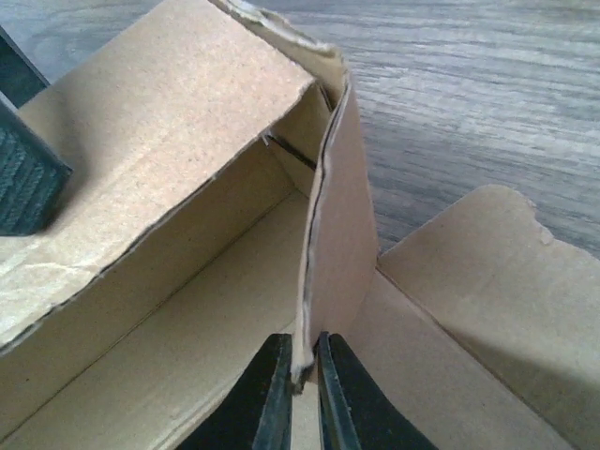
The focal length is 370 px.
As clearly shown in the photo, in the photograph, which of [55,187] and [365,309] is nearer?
[55,187]

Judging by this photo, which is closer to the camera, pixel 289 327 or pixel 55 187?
pixel 55 187

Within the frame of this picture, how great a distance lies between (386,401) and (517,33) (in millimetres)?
186

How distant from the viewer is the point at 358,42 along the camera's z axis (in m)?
0.20

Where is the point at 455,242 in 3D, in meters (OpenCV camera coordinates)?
(0.057, 0.006, 0.132)

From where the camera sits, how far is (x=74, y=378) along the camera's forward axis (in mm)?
159

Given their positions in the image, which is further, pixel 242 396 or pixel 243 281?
pixel 243 281

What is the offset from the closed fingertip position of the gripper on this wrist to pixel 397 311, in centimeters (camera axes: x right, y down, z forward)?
(3.3, -0.4, 3.1)

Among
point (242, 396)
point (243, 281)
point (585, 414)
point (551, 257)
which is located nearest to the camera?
point (242, 396)

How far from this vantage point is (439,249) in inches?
5.22

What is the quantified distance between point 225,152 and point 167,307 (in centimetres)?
11.3

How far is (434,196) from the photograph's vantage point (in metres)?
0.14

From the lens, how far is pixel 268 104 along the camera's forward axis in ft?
0.23

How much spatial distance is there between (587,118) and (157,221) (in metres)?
0.16

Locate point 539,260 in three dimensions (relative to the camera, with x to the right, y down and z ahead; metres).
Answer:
(0.081, 0.012, 0.121)

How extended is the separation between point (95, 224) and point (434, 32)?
0.19 m

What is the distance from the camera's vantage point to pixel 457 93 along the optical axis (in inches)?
6.46

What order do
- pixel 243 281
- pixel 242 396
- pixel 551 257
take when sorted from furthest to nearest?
pixel 243 281
pixel 551 257
pixel 242 396

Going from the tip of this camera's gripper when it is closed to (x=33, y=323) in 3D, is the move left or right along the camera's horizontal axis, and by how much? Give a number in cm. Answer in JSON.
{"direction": "left", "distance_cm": 4.9}

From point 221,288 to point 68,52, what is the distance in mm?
265

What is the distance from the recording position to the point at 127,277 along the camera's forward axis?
0.14m

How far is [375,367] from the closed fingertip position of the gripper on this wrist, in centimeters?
3.7

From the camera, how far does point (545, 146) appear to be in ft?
0.46

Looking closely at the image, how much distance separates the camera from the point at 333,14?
21.8cm

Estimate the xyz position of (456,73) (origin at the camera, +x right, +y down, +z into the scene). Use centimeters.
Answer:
(7.4, -7.1, 17.0)

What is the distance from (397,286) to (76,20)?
361 millimetres

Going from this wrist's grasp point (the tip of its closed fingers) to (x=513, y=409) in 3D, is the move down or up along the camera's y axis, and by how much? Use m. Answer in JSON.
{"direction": "down", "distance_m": 0.019}
